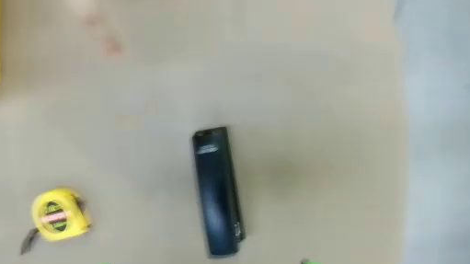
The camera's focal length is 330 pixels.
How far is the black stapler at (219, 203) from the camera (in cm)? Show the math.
True span ≈ 11.6 cm
Opposite edges: (207, 129), (228, 256)
Span in pixels = √((228 − 207)² + (256 − 129)²) = 129 px
Distance from the camera = focal length × true span / span in pixels = 330 × 11.6 / 129 = 29.7 cm
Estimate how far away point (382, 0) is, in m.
0.273
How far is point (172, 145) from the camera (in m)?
0.336
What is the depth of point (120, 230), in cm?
36.6
